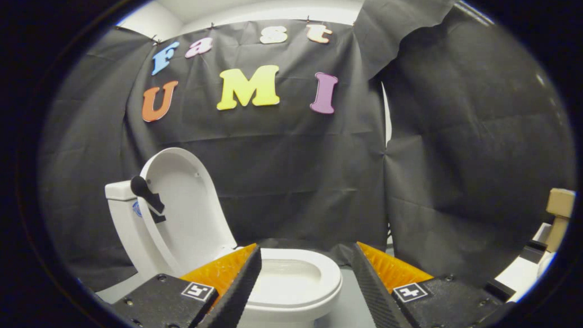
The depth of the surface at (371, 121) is 92cm.
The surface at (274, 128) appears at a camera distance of 103cm.
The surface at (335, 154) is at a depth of 103cm.
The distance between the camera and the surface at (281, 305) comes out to 29cm.
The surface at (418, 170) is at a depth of 64cm.
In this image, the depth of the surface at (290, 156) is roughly 105cm.
